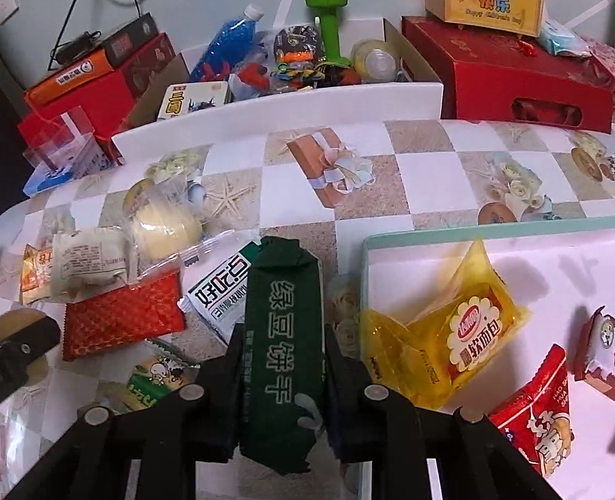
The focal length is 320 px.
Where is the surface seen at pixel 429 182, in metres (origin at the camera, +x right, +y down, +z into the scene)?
(0.107, -0.058, 0.257)

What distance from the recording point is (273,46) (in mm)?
483

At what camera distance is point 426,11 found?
445mm

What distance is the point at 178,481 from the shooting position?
46 mm

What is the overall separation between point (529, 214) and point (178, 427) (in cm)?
28.7

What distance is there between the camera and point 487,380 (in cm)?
16.2

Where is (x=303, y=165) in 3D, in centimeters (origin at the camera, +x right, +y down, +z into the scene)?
(-0.3, -7.7, 28.2)

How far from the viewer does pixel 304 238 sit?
0.809 feet

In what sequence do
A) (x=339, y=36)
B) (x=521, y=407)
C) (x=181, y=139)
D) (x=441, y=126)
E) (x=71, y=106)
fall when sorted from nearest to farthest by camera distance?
(x=521, y=407), (x=441, y=126), (x=181, y=139), (x=71, y=106), (x=339, y=36)

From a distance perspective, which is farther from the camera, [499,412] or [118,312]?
[118,312]

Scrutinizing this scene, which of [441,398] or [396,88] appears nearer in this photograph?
[441,398]

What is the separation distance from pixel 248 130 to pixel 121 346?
25.8 cm

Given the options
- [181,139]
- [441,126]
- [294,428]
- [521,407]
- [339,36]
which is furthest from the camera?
[339,36]

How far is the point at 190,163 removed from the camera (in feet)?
1.002

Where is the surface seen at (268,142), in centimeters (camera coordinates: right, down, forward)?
(-3.8, -11.0, 30.8)

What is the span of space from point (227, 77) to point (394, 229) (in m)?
0.403

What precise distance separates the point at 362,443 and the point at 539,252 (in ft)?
0.730

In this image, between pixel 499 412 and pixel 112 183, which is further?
pixel 112 183

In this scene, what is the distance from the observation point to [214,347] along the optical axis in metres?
0.206

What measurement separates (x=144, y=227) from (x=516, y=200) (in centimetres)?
31.1

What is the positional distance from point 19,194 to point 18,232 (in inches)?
7.97

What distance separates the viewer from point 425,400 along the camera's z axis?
0.133 metres

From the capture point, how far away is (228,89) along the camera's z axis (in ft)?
1.385
